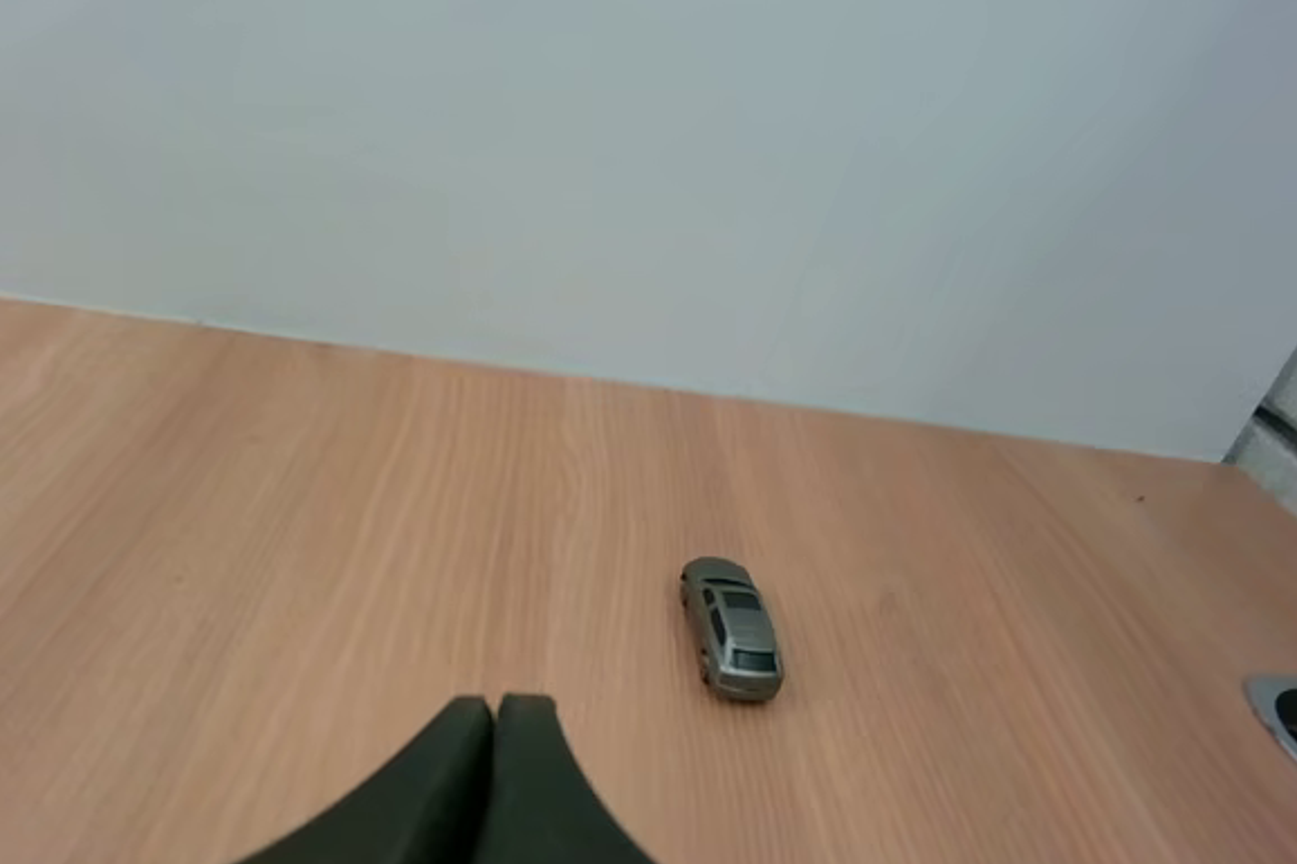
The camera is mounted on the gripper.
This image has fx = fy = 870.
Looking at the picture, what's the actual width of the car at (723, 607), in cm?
It measures about 2.6 centimetres.
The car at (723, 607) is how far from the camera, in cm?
About 31.5 centimetres.
